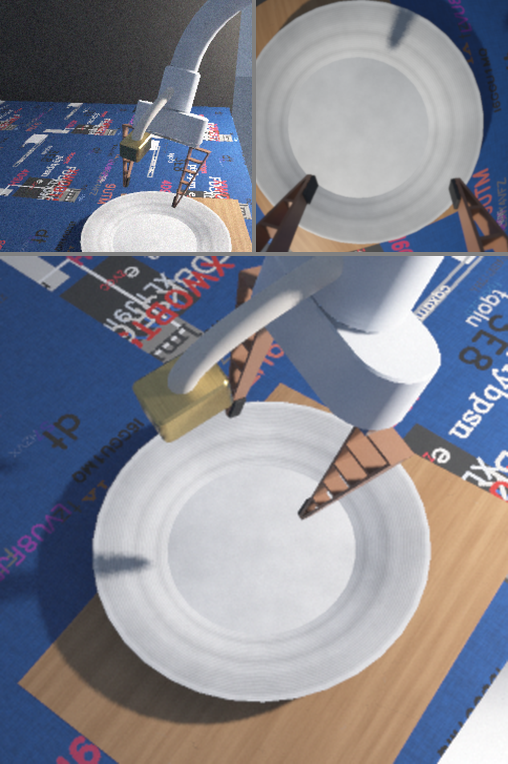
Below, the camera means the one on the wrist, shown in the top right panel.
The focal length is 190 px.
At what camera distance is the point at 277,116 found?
0.508 feet

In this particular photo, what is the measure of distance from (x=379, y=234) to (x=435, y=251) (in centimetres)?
9.5

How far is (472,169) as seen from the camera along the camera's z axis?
159 mm

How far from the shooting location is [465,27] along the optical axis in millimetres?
159

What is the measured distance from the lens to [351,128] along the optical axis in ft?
0.538

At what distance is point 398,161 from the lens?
0.559 ft

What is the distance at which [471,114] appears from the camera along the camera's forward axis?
0.154m

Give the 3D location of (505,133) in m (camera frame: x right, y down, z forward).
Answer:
(0.139, 0.009, 0.178)

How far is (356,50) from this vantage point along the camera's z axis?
153mm

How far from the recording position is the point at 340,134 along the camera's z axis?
0.539 feet

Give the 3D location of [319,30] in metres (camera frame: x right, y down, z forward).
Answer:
(-0.056, -0.082, 0.140)

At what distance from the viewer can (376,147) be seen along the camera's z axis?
16.7 centimetres

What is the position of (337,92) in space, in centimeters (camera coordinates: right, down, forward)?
(-3.9, -2.9, 15.9)

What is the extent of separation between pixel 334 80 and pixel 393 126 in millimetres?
67
